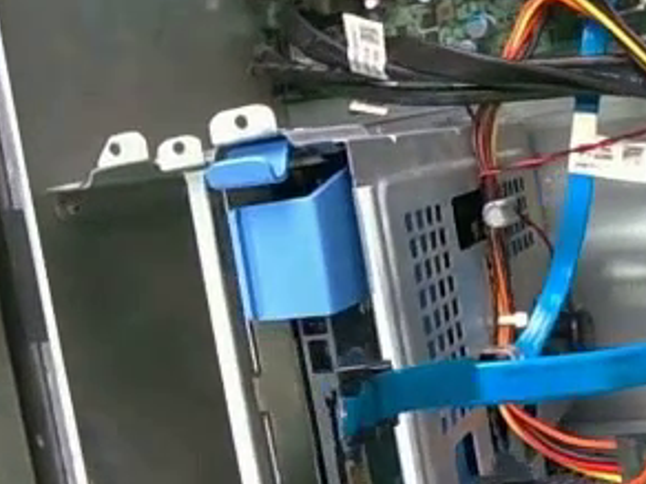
Of the two, the spot at (410, 275) and the spot at (454, 372), the one nearest the camera is the spot at (454, 372).
Of the two, the spot at (450, 111) and the spot at (374, 138), the one nearest the camera is the spot at (374, 138).
Of the two, the spot at (441, 321) and the spot at (140, 25), the one nearest the camera is the spot at (441, 321).
The direct distance between the spot at (454, 372) and the spot at (410, 275) works out to 61 mm.
The spot at (372, 54) sits 258 mm from the camera.
